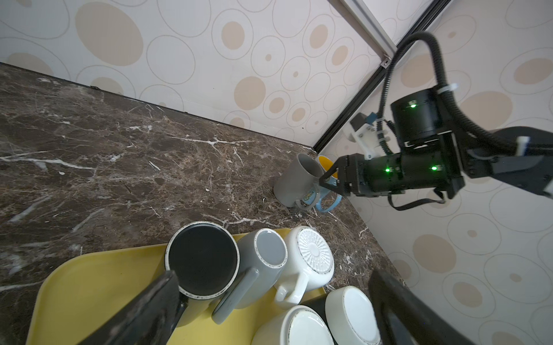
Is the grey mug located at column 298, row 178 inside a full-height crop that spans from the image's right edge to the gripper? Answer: Yes.
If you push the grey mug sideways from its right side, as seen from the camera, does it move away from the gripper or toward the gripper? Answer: Toward the gripper.
